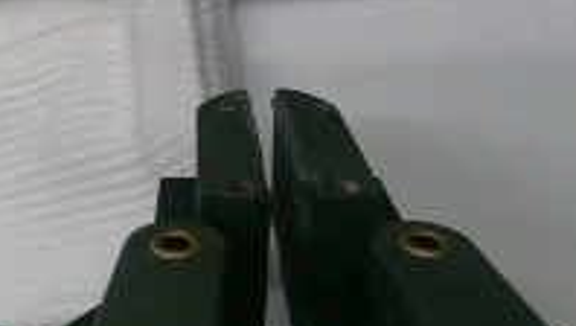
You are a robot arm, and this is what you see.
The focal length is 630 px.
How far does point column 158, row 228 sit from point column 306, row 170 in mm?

I'd say 20 mm.

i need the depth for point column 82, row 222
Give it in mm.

127 mm or so.

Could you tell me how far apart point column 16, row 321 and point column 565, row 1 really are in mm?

It comes to 130 mm.

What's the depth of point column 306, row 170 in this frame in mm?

80 mm, roughly.

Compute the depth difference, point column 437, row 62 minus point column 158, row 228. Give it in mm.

I'd say 69 mm.

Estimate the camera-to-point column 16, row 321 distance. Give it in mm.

It's roughly 113 mm from the lens.

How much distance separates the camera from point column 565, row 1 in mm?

Around 142 mm.

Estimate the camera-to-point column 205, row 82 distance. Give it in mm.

Point column 205, row 82 sits about 138 mm away.

